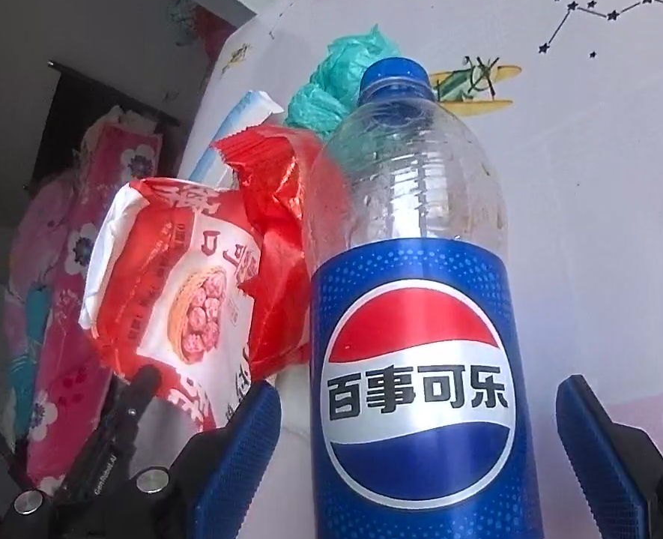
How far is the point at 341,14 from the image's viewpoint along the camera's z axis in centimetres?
36.0

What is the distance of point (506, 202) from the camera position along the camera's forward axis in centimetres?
16.9

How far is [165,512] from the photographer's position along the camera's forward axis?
0.234 feet

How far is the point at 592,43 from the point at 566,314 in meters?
0.117

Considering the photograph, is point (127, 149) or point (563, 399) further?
point (127, 149)

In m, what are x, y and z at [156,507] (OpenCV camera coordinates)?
(-0.033, 0.042, 0.071)

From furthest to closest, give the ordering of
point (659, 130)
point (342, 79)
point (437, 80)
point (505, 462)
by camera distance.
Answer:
point (437, 80)
point (342, 79)
point (659, 130)
point (505, 462)

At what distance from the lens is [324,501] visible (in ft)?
0.305

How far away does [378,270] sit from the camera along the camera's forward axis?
102mm

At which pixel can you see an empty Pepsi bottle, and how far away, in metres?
[413,394], 0.088 metres

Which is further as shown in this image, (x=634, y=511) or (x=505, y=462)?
(x=505, y=462)

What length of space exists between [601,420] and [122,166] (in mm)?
2333

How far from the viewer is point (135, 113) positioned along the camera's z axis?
2.147m

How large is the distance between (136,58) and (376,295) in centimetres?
220.8

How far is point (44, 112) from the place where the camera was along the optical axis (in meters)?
2.216

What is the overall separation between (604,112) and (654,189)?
0.040 metres

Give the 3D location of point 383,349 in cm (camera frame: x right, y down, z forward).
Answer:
(1.1, 1.7, 9.4)

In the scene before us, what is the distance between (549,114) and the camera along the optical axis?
6.44 inches
